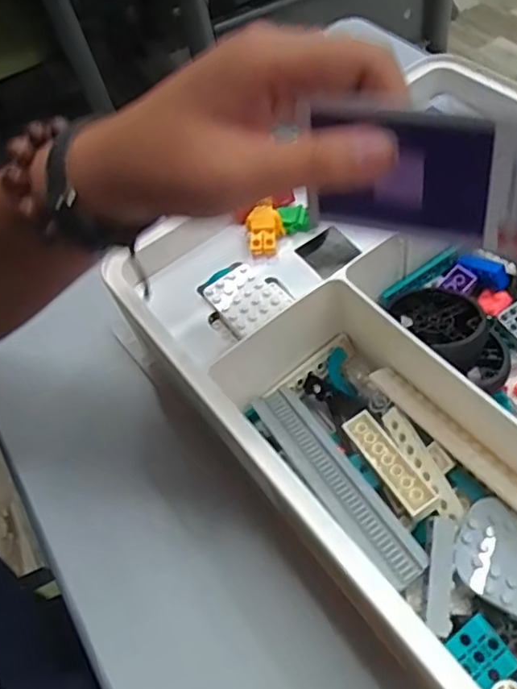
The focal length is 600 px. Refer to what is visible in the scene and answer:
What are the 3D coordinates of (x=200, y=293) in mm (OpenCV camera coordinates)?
(-34, -30, 355)

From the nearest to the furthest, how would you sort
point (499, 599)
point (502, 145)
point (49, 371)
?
1. point (502, 145)
2. point (499, 599)
3. point (49, 371)

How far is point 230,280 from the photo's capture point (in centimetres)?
34.8

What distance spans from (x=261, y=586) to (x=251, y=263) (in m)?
0.18

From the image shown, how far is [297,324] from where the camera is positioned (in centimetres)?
33.9

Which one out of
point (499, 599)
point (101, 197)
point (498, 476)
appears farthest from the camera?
point (498, 476)

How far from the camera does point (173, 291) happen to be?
373mm

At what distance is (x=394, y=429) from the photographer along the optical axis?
0.32m

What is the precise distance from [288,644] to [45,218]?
252 millimetres

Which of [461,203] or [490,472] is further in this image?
[490,472]

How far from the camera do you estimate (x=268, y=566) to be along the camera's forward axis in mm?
352

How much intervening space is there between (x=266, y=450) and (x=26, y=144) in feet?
0.54

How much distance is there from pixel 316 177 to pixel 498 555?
7.62 inches

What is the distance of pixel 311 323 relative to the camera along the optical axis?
0.35m

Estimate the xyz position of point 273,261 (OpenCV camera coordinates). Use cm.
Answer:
(0.9, -5.0, 35.9)

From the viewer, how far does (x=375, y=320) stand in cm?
36.8

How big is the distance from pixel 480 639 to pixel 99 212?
9.26 inches

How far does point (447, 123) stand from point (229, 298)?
184 mm

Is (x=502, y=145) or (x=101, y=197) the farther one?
(x=101, y=197)

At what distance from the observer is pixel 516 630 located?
0.27m

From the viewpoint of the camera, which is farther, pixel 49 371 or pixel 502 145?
pixel 49 371

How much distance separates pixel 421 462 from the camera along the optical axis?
1.025ft

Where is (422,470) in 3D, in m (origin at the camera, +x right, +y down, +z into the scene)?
(0.084, 0.064, 0.311)
